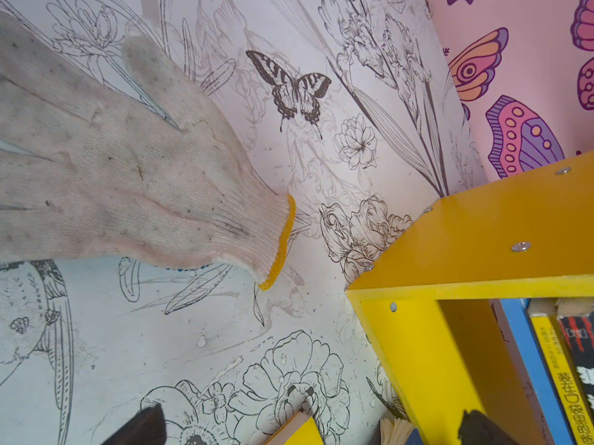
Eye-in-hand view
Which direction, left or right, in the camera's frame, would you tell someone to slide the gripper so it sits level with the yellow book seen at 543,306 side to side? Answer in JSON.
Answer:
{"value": "right"}
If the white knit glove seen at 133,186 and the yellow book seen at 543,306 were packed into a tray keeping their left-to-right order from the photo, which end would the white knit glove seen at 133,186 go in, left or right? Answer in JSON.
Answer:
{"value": "left"}
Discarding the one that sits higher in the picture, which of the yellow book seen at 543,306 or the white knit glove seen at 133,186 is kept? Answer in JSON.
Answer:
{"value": "the yellow book"}
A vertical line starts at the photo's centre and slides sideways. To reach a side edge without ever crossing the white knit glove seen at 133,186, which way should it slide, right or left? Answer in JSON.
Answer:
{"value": "right"}
